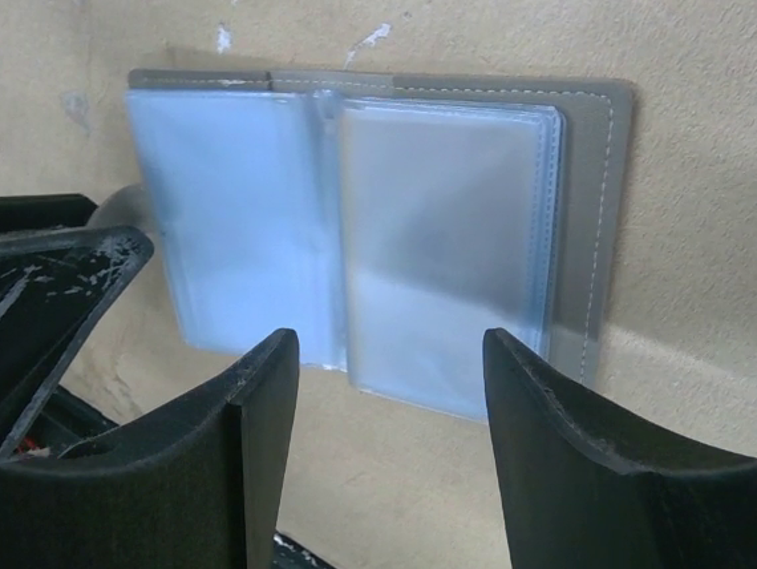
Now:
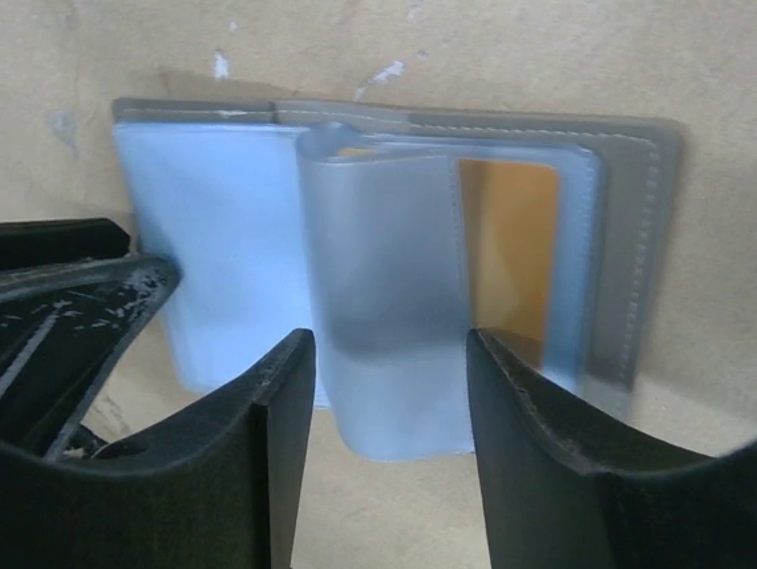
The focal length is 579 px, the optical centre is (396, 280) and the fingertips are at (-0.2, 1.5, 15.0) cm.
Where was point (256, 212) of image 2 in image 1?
[254, 177]
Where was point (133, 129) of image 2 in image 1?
[145, 95]
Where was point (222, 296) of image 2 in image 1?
[225, 259]
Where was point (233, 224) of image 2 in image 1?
[234, 185]
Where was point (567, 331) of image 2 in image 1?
[538, 285]
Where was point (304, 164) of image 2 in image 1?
[297, 130]
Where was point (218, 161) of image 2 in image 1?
[220, 128]
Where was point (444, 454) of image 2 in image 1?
[439, 412]
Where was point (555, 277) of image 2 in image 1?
[526, 231]
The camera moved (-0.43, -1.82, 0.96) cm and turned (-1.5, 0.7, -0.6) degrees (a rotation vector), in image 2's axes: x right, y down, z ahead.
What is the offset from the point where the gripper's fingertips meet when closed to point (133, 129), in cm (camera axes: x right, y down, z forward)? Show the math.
Same point in image 1: (145, 95)
Lens distortion: small
Corrected for the turn = (145, 95) rotated by (1.5, -0.7, 0.6) degrees = (136, 74)
Disparity in y = 74 - 129 = -55 px
Pixels from centre = 74 - 280 = -206 px
Depth = (focal length * move down - pixels from centre * move ahead) / disparity = (579 * (-1.82) - (-206) * 0.96) / (-55) = (-1053.78 - (-197.76)) / (-55) = -856.02 / (-55) = 15.6 cm
Right of the camera = (x - centre x) * depth / focal length = (133 - 396) * 15.6 / 579 = -7.1 cm
Down from the camera = (y - centre y) * depth / focal length = (129 - 280) * 15.6 / 579 = -4.1 cm
Offset = (right, down, depth) - fingertips = (-7.1, -4.1, 15.6) - (-0.2, 1.5, 15.0) = (-6.9, -5.6, 0.6) cm
Between the fingers? no
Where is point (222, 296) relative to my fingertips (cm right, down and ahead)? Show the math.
Same point in image 1: (225, 259)
Lens distortion: small
Corrected for the turn = (225, 259) rotated by (1.5, -0.7, 0.6) degrees = (217, 242)
Disparity in y = 242 - 296 = -54 px
Pixels from centre = 242 - 280 = -38 px
Depth = (focal length * move down - pixels from centre * move ahead) / disparity = (579 * (-1.82) - (-38) * 0.96) / (-54) = (-1053.78 - (-36.48)) / (-54) = -1017.3 / (-54) = 18.8 cm
Right of the camera = (x - centre x) * depth / focal length = (222 - 396) * 18.8 / 579 = -5.6 cm
Down from the camera = (y - centre y) * depth / focal length = (296 - 280) * 18.8 / 579 = 0.5 cm
Offset = (right, down, depth) - fingertips = (-5.6, 0.5, 18.8) - (-0.2, 1.5, 15.0) = (-5.4, -1.0, 3.8) cm
Between the fingers? no
